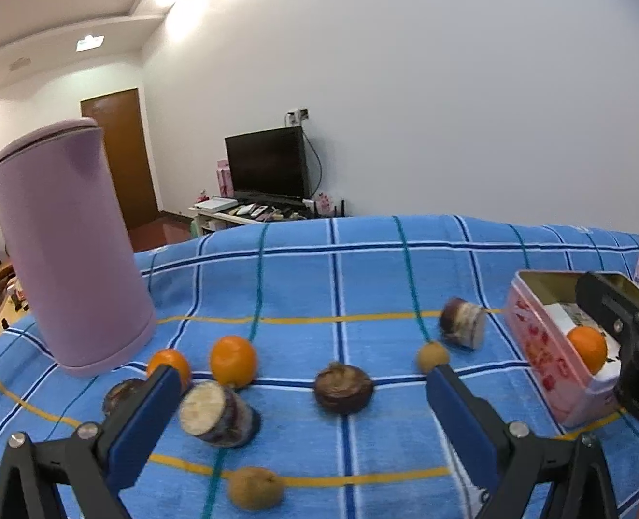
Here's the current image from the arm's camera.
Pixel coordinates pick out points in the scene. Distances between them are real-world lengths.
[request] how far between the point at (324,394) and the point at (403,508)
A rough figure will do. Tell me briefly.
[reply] Estimated: 0.09 meters.
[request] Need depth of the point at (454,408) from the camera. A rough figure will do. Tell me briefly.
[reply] Approximately 0.08 meters.
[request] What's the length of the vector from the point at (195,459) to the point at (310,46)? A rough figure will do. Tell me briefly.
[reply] Roughly 1.90 meters in a straight line.
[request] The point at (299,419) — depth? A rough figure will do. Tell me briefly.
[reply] The camera is 0.17 meters from the point at (299,419).
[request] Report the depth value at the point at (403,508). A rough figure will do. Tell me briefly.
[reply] Estimated at 0.11 meters.
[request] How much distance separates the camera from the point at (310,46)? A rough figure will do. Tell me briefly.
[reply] 1.43 meters, roughly.
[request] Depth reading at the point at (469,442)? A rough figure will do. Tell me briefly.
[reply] Its depth is about 0.07 meters.
